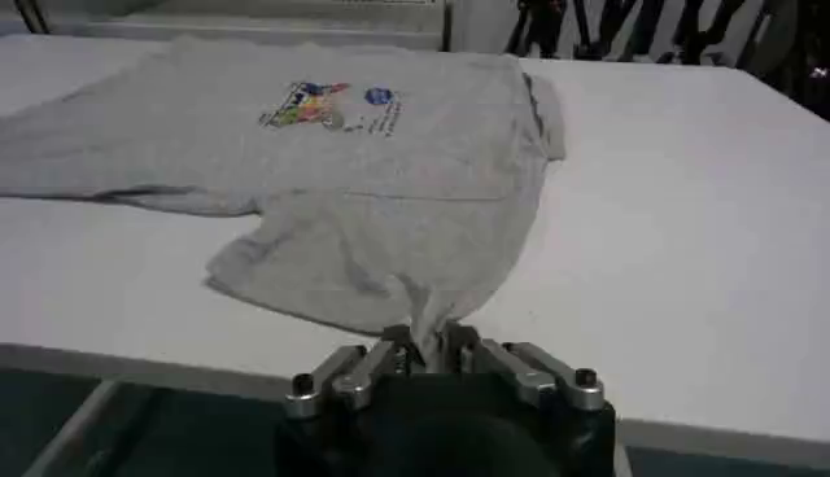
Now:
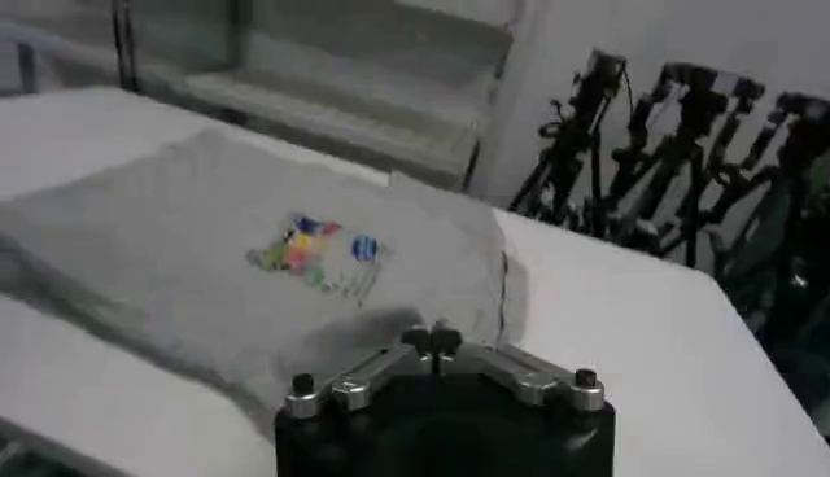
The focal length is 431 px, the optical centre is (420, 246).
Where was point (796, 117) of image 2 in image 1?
out of view
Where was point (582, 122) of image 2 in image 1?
out of view
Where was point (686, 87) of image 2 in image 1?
out of view
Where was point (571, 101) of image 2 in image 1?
out of view
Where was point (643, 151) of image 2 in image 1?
out of view
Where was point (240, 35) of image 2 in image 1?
out of view
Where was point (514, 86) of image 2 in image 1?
out of view
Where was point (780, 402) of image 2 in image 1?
out of view
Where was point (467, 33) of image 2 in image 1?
out of view
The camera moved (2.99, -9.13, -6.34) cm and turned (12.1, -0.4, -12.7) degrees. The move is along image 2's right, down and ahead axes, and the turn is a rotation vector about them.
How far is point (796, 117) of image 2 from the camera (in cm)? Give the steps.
In image 1: out of view, so can't triangulate
Estimated depth ≈ 107.6 cm
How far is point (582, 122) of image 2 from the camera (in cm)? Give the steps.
In image 1: out of view, so can't triangulate
Estimated depth ≈ 112.7 cm
